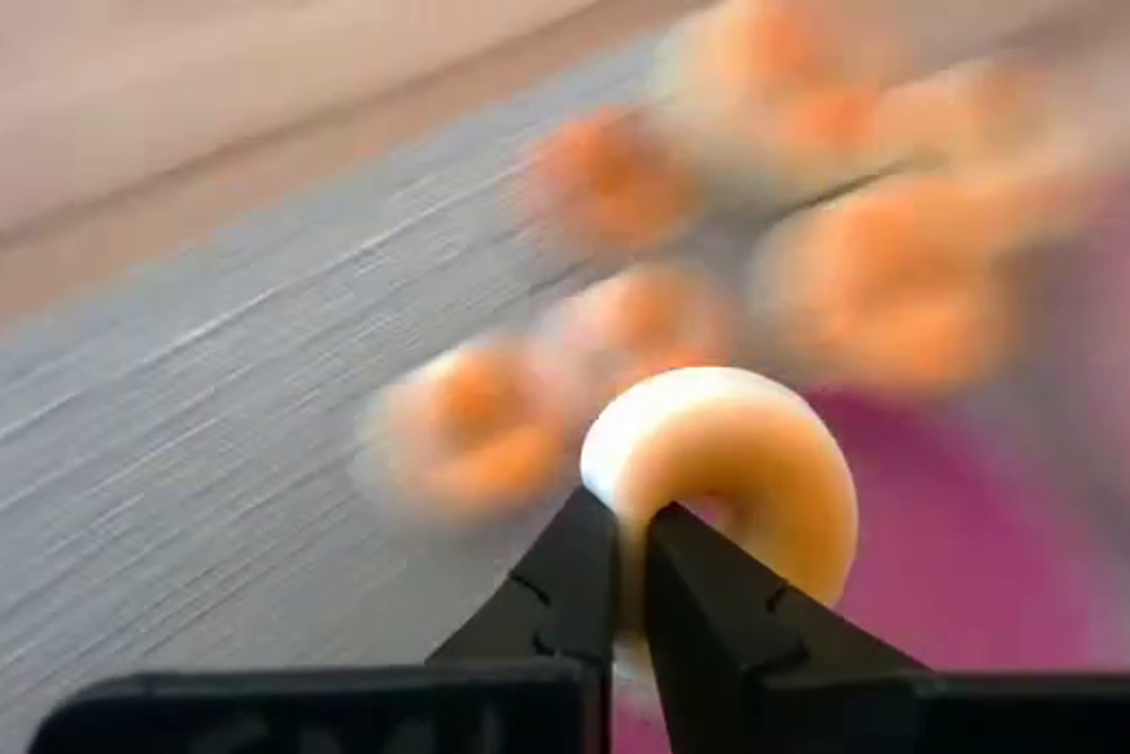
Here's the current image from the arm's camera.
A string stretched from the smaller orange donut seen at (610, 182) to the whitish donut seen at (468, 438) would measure 102 mm.
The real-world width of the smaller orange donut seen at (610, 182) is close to 52 mm.
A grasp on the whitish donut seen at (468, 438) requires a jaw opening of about 55 mm.
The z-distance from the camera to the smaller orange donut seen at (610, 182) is 239 mm.
